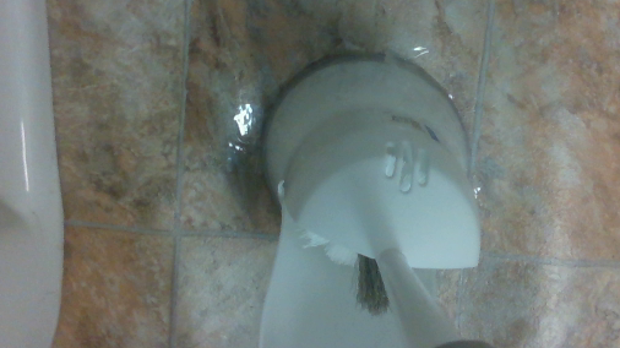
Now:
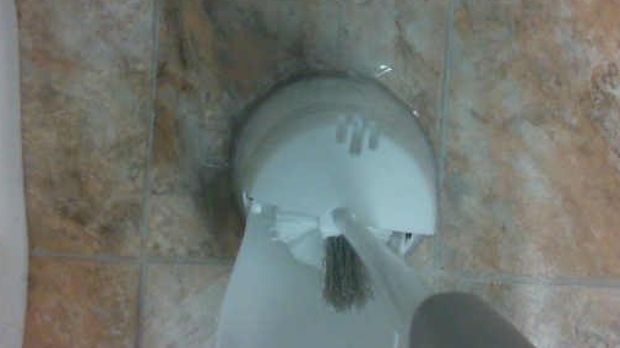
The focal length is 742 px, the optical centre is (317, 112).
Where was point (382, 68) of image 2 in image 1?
[419, 49]
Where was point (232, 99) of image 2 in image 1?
[265, 78]
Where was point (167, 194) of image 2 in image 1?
[199, 170]
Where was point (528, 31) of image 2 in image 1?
[572, 16]
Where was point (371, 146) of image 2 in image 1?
[421, 182]
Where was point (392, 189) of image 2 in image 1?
[442, 223]
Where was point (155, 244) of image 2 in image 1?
[188, 218]
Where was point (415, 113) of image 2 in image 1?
[451, 96]
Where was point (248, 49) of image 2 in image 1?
[282, 27]
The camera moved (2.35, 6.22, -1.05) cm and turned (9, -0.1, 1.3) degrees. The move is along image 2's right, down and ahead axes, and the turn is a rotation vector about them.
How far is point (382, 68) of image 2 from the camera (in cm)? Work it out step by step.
Match in image 1: (419, 49)
Lens distortion: small
With the camera's turn undone = (419, 49) rotated by (-9, 0.1, -1.3) degrees = (420, 163)
Shift in y = 163 - 68 = 95 px
Pixels from centre = 163 - 112 = 51 px
Depth = (focal length · move down - pixels from centre · move ahead) / shift = (742 · 6.22 - 51 · (-1.05)) / 95 = (4615.24 - (-53.55)) / 95 = 4668.79 / 95 = 49.1 cm
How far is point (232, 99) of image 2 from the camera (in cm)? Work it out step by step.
Match in image 1: (265, 78)
Lens distortion: small
With the camera's turn undone = (265, 78) rotated by (-9, 0.1, -1.3) degrees = (267, 196)
Shift in y = 196 - 99 = 97 px
Pixels from centre = 196 - 112 = 84 px
Depth = (focal length · move down - pixels from centre · move ahead) / shift = (742 · 6.22 - 84 · (-1.05)) / 97 = (4615.24 - (-88.2)) / 97 = 4703.44 / 97 = 48.5 cm
